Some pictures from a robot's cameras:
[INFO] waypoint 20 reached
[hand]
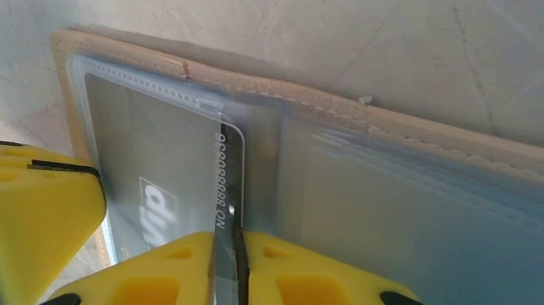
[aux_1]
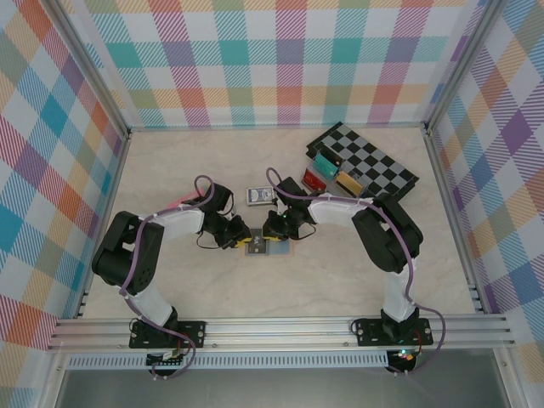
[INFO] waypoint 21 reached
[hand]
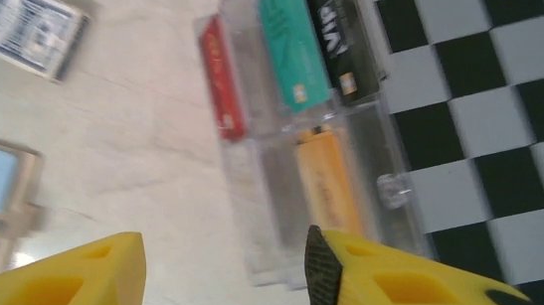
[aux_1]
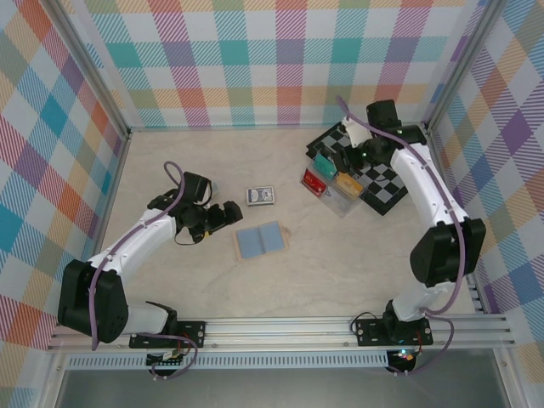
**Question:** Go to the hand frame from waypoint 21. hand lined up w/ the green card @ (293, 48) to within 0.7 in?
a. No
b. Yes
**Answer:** a.

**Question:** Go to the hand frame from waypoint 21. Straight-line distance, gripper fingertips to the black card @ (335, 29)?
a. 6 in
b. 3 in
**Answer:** a.

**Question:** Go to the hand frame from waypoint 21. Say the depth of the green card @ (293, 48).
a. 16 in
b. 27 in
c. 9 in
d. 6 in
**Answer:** c.

